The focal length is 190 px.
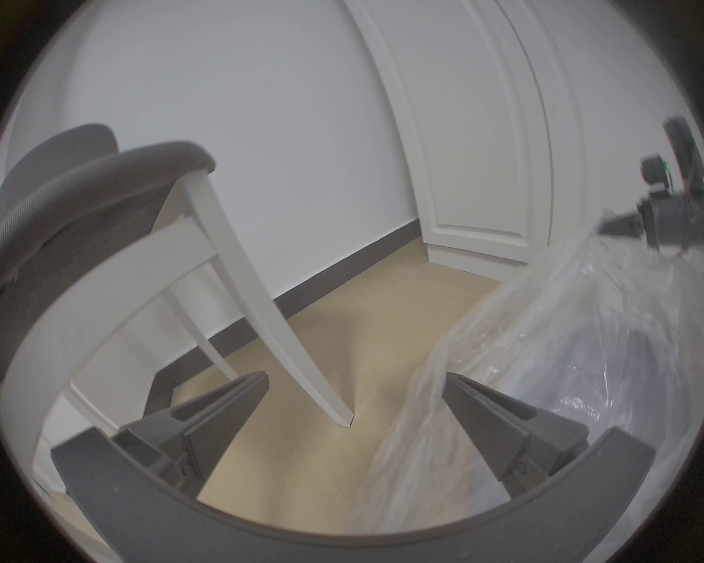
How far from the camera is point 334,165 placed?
60.4cm

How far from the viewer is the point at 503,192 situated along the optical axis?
34.6 cm

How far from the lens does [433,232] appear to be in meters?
0.589

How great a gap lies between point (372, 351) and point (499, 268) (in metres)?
0.433

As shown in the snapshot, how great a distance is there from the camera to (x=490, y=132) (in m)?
0.292

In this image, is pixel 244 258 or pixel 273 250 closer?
pixel 244 258

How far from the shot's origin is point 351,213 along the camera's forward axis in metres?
0.692

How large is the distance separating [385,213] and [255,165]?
1.757ft

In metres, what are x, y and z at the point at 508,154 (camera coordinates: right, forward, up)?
(0.343, 0.289, 0.281)

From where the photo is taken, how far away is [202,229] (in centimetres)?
12.1

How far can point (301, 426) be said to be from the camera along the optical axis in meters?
0.315

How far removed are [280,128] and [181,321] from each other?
61.5 centimetres

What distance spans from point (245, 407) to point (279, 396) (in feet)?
1.312

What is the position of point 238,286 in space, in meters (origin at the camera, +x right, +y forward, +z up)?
(-0.099, 0.150, -0.004)

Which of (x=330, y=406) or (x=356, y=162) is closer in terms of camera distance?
(x=330, y=406)

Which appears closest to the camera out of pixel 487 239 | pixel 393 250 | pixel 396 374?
pixel 396 374

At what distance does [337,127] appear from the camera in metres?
0.563

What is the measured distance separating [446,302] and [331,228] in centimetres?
45.3

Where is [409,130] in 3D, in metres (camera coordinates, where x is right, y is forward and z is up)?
(0.168, 0.447, 0.443)

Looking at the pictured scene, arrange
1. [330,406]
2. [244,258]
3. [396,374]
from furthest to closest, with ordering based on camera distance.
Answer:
[396,374] > [330,406] > [244,258]

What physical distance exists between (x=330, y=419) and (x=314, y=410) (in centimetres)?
4.3

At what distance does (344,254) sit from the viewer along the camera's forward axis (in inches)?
28.49

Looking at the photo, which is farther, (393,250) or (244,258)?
(393,250)
